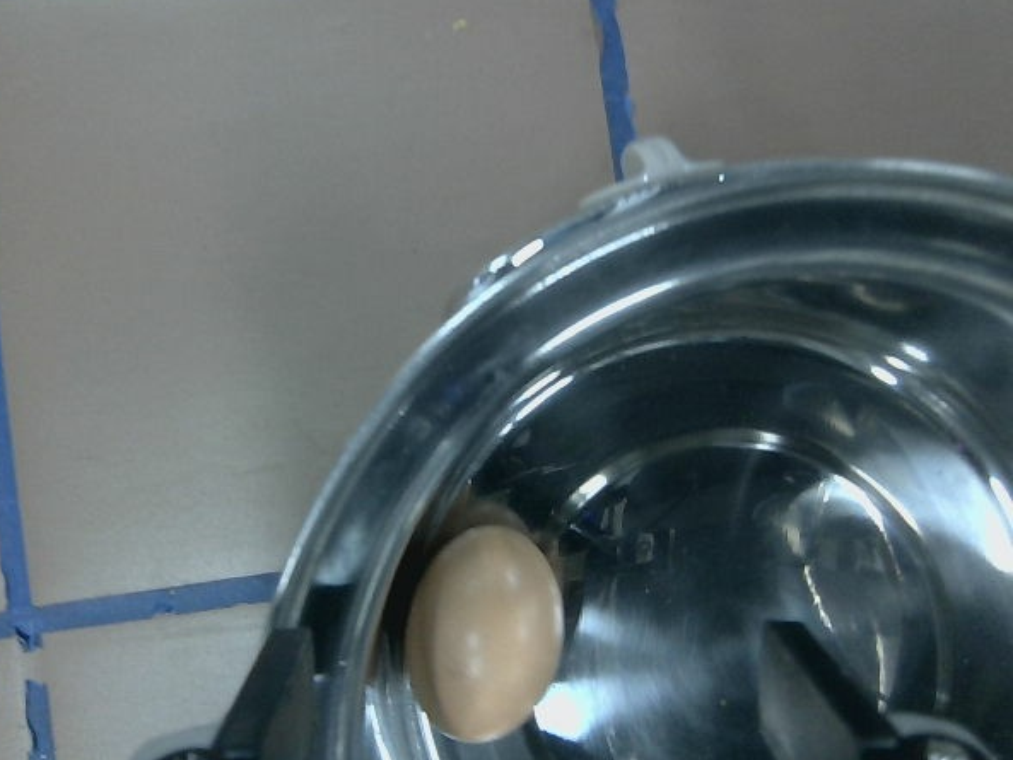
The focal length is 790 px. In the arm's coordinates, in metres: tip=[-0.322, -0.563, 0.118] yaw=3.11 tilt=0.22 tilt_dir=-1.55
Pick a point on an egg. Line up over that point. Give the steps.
Egg: at (487, 620)
Going straight down, the gripper lands at: (522, 604)
Error right in the image ≈ -0.009 m
Error up in the image ≈ -0.003 m
Image right, in the arm's axes = (cos(yaw), sin(yaw)) = (cos(3.11), sin(3.11)) = (-1.000, 0.032)
Image up, in the arm's axes = (-sin(yaw), cos(yaw)) = (-0.032, -1.000)
Move = error right * image right + error up * image up = -0.009 * (-1.000, 0.032) + (-0.003) * (-0.032, -1.000) = (0.009, 0.003) m
Target = tip + move = (-0.322, -0.563) + (0.009, 0.003) = (-0.313, -0.560) m
Length of the move = sqrt(0.009^2 + 0.003^2) = 0.009 m
Lined up to begin with (within 0.02 m)? 0.009 < 0.02, so yes
